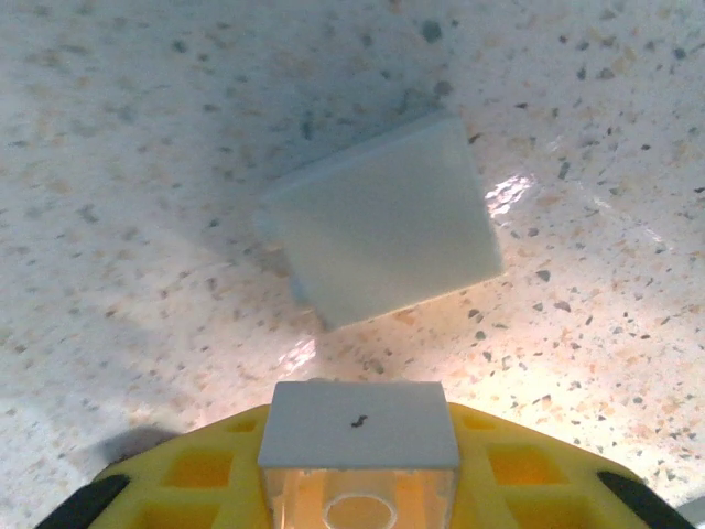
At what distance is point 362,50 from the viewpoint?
0.080 meters

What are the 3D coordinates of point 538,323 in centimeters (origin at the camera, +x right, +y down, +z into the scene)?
(4.5, 1.3, 10.5)

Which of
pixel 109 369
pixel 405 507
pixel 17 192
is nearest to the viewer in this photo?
pixel 405 507

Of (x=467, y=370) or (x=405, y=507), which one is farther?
(x=467, y=370)

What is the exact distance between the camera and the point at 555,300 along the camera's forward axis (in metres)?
0.102

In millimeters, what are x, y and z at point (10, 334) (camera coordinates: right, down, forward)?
(-91, 17, 113)

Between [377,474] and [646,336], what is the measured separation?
0.257ft

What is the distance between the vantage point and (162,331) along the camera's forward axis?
0.110 meters

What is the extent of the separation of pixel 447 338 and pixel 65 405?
11.0 cm

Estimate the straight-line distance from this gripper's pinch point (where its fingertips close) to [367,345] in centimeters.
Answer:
2.3

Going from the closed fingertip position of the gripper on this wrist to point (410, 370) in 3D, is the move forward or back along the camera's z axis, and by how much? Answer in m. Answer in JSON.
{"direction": "forward", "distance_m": 0.020}

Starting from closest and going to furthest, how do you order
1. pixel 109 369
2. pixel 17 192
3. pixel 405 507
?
pixel 405 507, pixel 17 192, pixel 109 369

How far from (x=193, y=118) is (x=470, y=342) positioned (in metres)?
0.082

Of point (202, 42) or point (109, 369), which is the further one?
point (109, 369)

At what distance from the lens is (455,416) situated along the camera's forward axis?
0.274 ft

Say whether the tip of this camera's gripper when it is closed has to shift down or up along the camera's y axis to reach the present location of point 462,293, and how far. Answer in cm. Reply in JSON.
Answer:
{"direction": "up", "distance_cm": 2.9}

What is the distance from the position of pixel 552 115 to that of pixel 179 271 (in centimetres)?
8.8

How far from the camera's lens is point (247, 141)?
0.291 feet

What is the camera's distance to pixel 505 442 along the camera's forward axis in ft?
0.235

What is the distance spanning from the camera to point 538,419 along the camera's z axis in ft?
0.387

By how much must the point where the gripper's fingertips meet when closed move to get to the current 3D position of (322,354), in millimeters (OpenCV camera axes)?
(-10, -13, 18)

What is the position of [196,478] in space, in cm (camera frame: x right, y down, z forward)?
(-2.4, 3.2, 6.6)

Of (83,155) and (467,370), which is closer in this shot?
(83,155)

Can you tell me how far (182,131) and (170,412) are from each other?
3.12 inches

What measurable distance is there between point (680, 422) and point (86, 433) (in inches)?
6.68

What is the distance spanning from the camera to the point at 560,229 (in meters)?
0.094

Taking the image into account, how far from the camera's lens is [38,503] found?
0.468 ft
